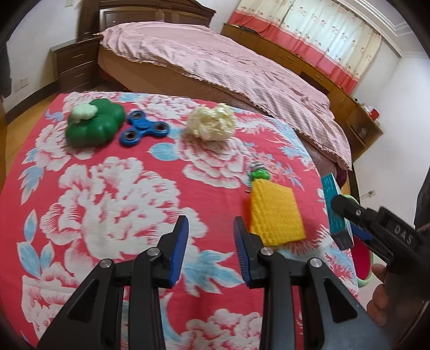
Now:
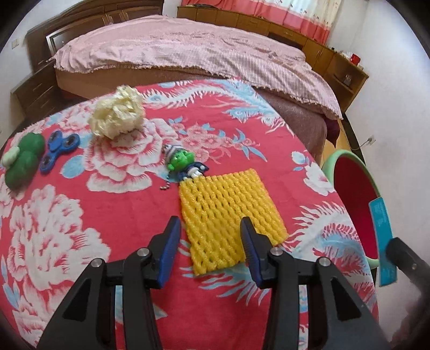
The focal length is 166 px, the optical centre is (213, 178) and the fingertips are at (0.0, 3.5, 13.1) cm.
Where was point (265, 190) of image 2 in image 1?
[299, 208]
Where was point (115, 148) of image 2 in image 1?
[206, 150]
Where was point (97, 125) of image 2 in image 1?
[198, 126]
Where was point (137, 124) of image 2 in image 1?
[226, 137]
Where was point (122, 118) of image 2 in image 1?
[225, 130]
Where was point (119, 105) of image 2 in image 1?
[222, 119]
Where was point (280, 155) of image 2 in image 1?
[311, 189]
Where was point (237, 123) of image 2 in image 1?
[287, 159]
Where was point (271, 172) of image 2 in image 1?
[305, 198]
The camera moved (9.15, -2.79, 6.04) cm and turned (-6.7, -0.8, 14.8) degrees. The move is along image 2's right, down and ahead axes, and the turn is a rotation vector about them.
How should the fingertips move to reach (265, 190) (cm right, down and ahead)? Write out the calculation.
Match in image 1: (299, 208)
Lens distortion: too large to triangulate
Depth ≈ 15.3 cm
Right of the camera ≈ 5.0 cm
Down from the camera ≈ 1.2 cm
Offset = (right, down, depth) - fingertips = (5.0, 1.2, 15.3) - (0.0, 3.5, 13.1) = (5.0, -2.3, 2.2) cm
If I closed now, would that point be between the fingertips? no
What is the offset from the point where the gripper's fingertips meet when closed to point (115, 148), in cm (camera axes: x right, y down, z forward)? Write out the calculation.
Match in image 1: (206, 150)
Lens distortion: too large to triangulate
Depth ≈ 16.1 cm
Right of the camera ≈ -10.9 cm
Down from the camera ≈ -3.3 cm
Offset = (right, down, depth) - fingertips = (-10.9, -3.3, 16.1) - (0.0, 3.5, 13.1) = (-10.9, -6.8, 3.0) cm
If I closed now, would that point be between the fingertips? no
